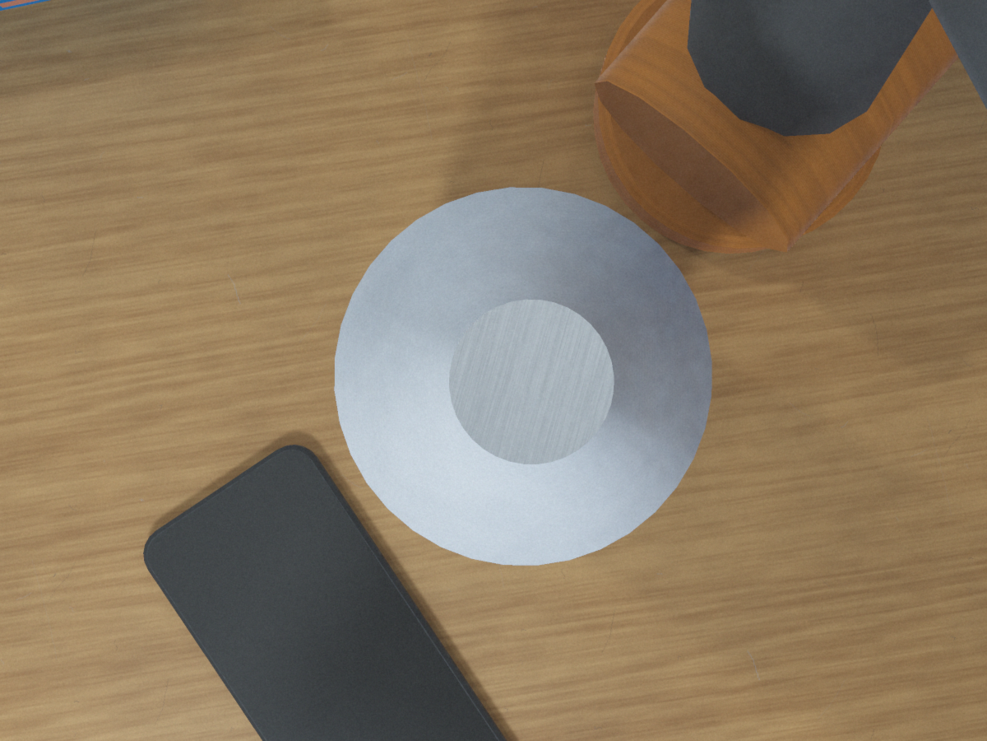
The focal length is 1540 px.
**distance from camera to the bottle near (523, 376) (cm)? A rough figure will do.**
From where the picture was taken, the bottle near (523, 376) is about 28 cm away.

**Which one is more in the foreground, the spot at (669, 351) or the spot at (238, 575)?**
Of the spot at (669, 351) and the spot at (238, 575), the shallower in depth is the spot at (669, 351).

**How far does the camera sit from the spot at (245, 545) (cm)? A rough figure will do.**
The camera is separated from the spot at (245, 545) by 58 cm.

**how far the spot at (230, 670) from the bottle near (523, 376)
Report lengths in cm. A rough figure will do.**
From the spot at (230, 670) to the bottle near (523, 376) it is 34 cm.

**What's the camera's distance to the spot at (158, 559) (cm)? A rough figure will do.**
The depth of the spot at (158, 559) is 58 cm.

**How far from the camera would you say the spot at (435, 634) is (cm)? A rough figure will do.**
The depth of the spot at (435, 634) is 59 cm.

